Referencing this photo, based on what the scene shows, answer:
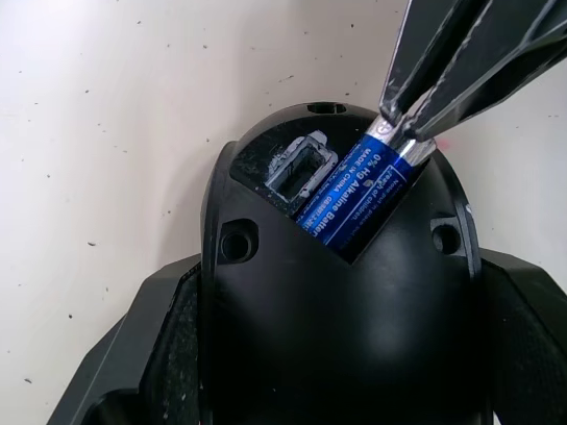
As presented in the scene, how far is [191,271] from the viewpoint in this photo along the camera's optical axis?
8.2cm

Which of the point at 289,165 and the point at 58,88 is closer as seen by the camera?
the point at 289,165

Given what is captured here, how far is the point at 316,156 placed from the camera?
0.270ft

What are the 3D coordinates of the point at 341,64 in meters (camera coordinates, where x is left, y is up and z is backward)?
(-0.016, 0.042, -0.116)

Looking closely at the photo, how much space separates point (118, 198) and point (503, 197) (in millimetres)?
101

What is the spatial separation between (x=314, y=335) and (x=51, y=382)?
0.222 ft

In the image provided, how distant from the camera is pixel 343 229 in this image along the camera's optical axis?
7.8 centimetres

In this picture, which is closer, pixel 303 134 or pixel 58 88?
pixel 303 134

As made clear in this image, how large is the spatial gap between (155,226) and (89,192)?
21 millimetres

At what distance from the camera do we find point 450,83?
2.57 inches

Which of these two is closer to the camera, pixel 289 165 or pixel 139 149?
pixel 289 165

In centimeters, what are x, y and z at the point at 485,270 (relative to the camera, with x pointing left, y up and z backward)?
(-4.1, -1.2, -8.1)

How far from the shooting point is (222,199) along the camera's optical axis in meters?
0.08

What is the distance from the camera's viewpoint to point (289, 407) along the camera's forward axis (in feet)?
0.24

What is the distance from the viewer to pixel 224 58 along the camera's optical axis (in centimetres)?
11.7

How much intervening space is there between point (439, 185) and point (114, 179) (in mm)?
81

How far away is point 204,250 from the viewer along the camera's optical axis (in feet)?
0.26

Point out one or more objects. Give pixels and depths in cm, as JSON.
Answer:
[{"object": "small blue cylindrical battery", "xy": [363, 194], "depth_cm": 7.8}]
